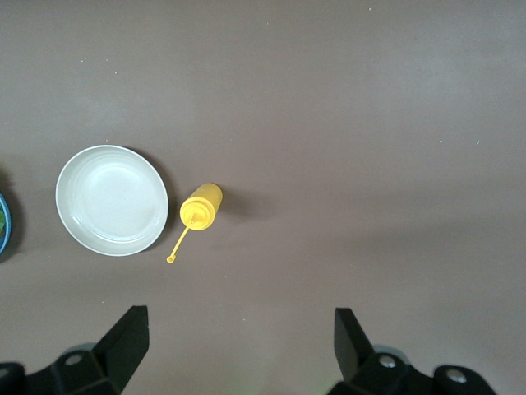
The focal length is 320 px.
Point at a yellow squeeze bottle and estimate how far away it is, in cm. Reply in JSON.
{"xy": [198, 211], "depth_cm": 42.6}
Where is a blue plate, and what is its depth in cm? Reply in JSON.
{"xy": [6, 230], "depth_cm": 57.0}
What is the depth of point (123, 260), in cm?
60.1
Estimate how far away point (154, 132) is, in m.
0.552
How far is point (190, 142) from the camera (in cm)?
55.5
